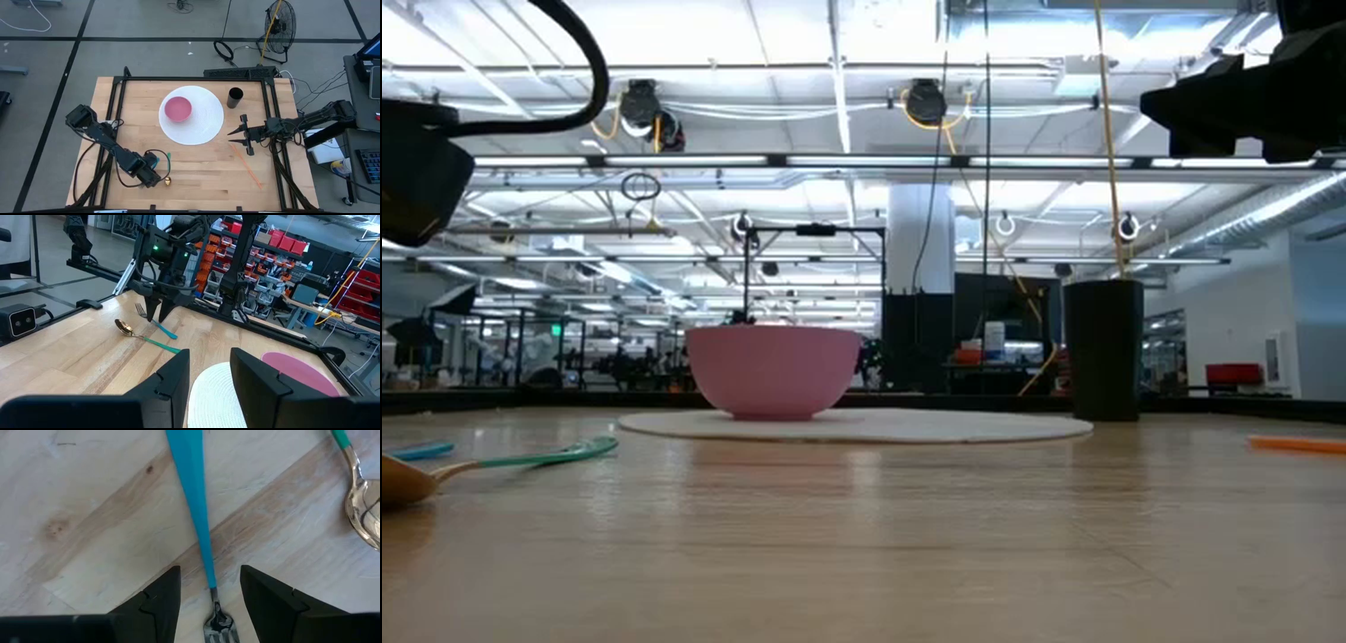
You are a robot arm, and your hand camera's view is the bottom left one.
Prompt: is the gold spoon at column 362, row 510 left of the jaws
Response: no

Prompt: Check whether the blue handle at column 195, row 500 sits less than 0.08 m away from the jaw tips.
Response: yes

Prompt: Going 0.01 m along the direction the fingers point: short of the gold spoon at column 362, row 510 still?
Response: yes

